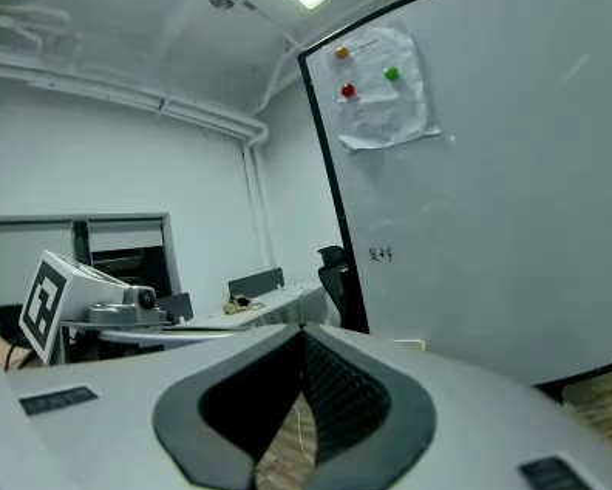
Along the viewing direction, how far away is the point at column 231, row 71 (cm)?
234
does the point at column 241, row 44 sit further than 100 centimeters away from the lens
yes
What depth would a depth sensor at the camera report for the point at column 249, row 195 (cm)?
291
